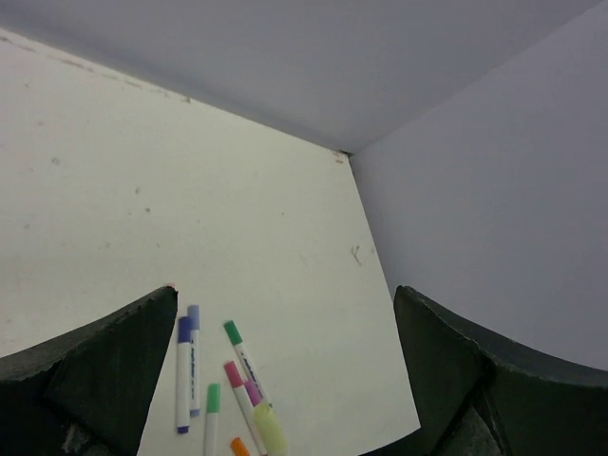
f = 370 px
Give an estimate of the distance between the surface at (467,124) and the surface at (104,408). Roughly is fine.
The distance is about 34 inches.
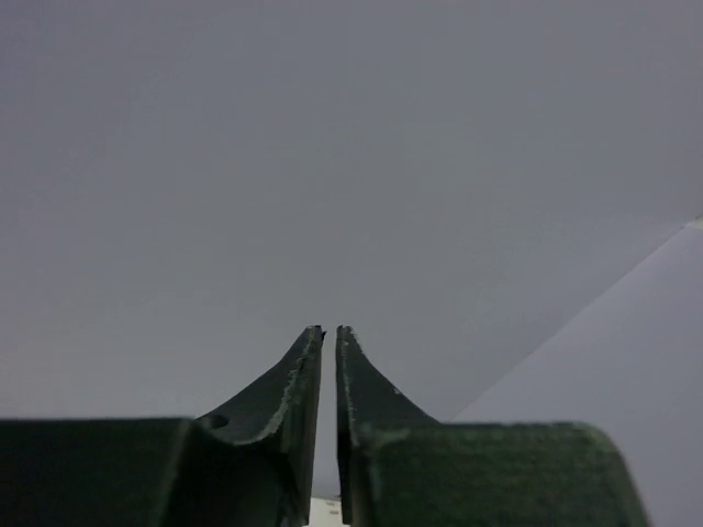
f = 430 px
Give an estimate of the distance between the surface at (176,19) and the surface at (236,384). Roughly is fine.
The distance is about 19 inches.
